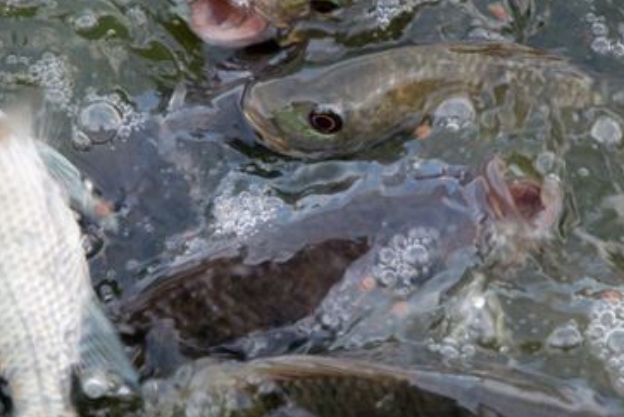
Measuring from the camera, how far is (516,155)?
3.10 metres

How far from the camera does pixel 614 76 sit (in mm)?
3287

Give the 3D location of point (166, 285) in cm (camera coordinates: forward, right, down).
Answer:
(277, -35, 18)

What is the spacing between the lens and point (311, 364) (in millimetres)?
2481

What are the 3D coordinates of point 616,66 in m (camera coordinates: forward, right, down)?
(3.32, 0.87, -0.41)

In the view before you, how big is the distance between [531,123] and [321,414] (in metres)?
1.08

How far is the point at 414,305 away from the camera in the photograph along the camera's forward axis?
2.85m

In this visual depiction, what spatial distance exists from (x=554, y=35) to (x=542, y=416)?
142cm

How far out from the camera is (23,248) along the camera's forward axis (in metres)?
2.70

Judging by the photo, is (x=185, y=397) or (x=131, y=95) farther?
(x=131, y=95)

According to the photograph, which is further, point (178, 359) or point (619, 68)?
point (619, 68)

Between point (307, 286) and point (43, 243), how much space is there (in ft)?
2.06

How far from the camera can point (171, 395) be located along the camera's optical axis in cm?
275

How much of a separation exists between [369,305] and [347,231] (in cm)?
19

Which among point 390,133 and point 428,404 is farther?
point 390,133

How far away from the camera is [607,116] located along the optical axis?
126 inches

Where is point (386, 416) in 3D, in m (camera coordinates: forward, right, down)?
(2.44, 0.16, 0.43)

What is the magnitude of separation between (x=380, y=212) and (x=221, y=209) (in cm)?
49

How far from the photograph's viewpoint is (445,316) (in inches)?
113

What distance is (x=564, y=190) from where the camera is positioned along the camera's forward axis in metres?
3.09

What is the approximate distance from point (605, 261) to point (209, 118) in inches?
44.5
